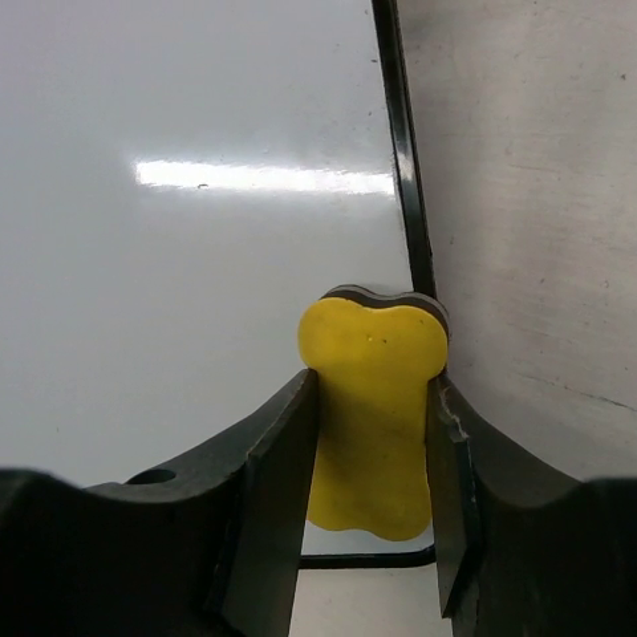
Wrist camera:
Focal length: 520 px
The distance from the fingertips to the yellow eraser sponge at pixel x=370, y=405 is 0.010 m.
